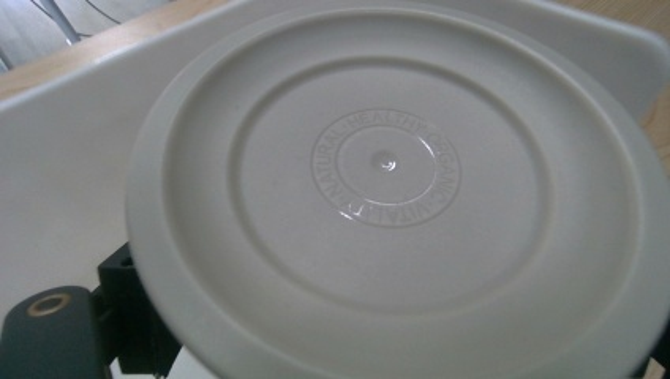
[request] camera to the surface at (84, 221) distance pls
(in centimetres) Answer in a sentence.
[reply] The depth of the surface at (84, 221) is 12.9 centimetres.
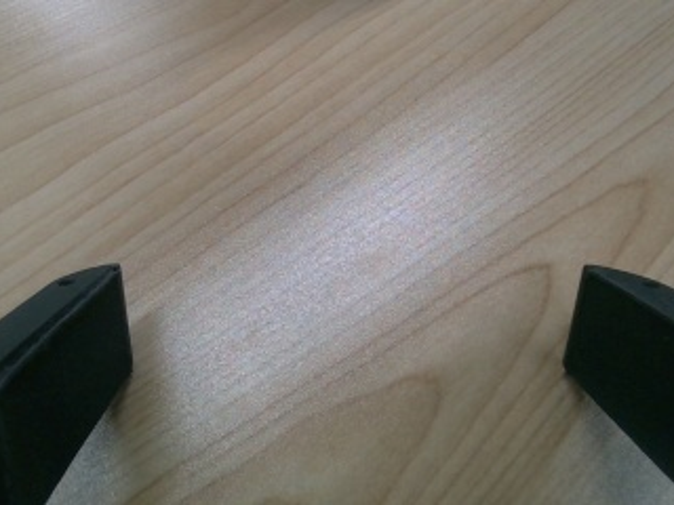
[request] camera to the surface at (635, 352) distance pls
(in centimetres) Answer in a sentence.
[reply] The depth of the surface at (635, 352) is 7.4 centimetres.
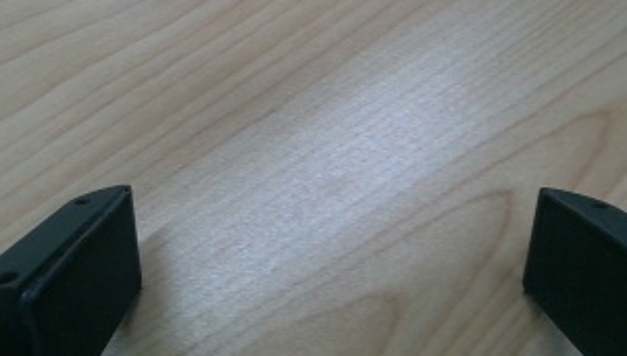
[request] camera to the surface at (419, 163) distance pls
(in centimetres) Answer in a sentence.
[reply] The depth of the surface at (419, 163) is 11.4 centimetres.
